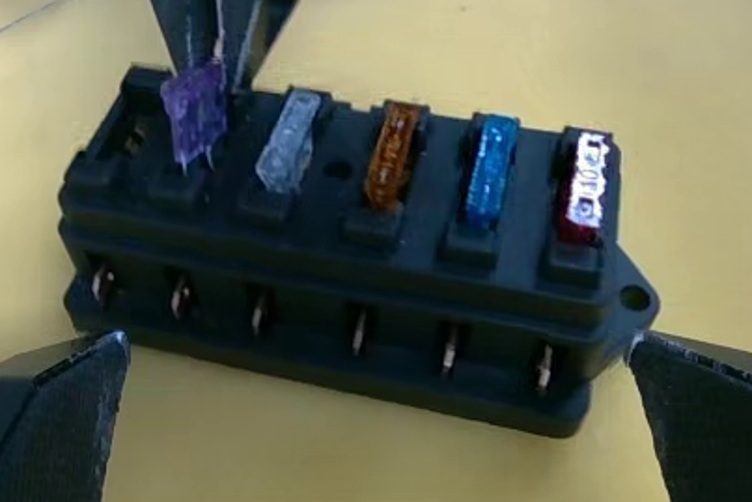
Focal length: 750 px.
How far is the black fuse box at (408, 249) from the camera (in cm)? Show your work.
True size ~ 10.1 cm
Endpoints: (67, 174), (657, 304)
Size in pixels = sqrt((657 - 67)**2 + (304 - 174)**2) = 604 px
Depth = focal length * true size / size in pixels = 750 * 10.1 / 604 = 12.5 cm
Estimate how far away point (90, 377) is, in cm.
9.0
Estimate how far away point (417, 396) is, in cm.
13.0
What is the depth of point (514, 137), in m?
0.13
